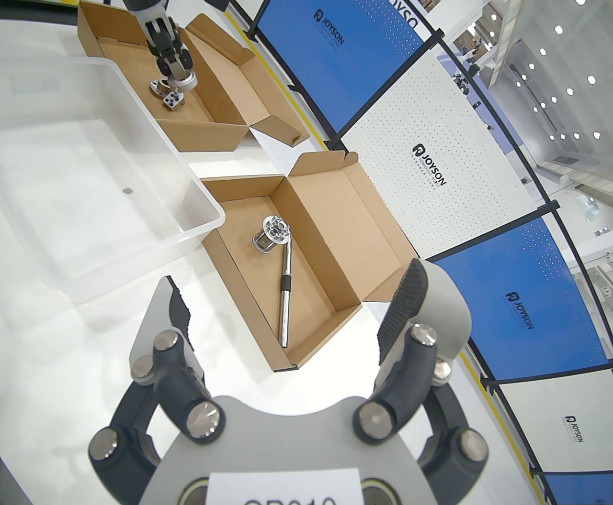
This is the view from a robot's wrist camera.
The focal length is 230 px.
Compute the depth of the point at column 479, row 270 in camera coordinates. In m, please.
Around 1.810 m.
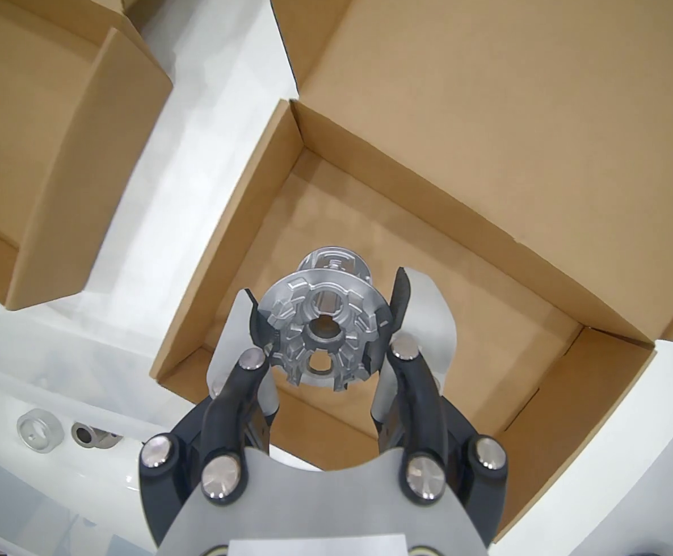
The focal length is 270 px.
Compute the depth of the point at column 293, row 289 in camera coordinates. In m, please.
Around 0.108 m.
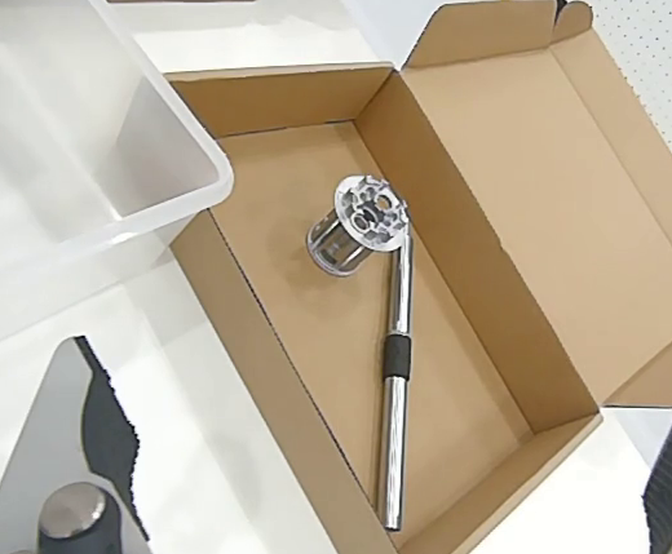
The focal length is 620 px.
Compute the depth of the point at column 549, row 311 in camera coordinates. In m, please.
Around 0.436 m.
